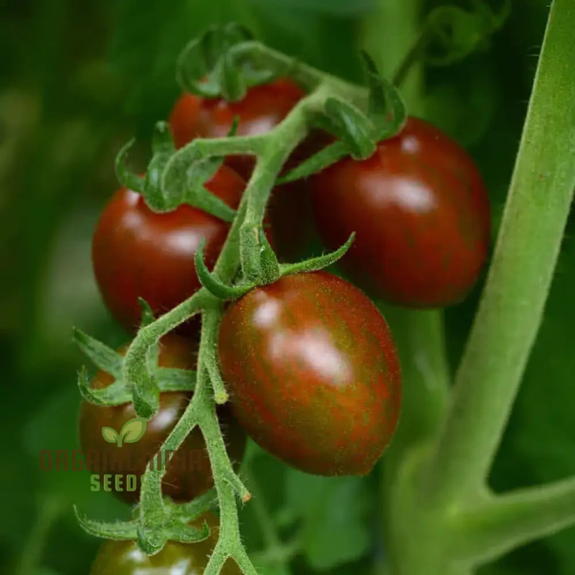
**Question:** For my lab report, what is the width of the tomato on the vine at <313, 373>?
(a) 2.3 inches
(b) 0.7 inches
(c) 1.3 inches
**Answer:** (c) 1.3 inches

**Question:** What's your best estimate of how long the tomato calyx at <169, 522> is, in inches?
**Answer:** 1.0 inches

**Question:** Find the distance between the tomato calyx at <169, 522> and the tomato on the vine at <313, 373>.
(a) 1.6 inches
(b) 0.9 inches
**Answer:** (a) 1.6 inches

